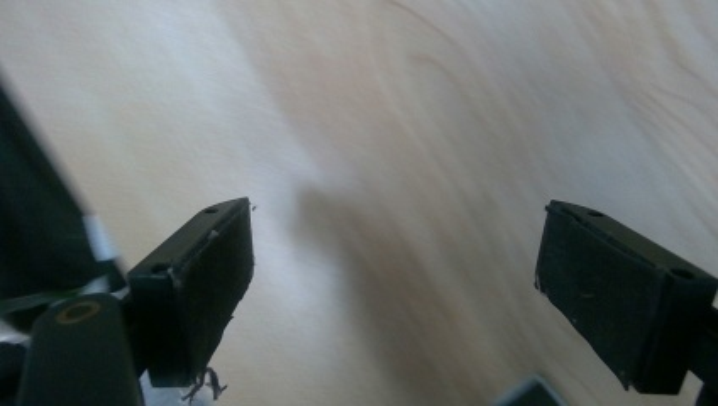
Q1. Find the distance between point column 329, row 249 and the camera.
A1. ~123 millimetres

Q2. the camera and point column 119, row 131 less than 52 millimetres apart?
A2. no

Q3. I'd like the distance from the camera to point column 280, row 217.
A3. ~124 millimetres

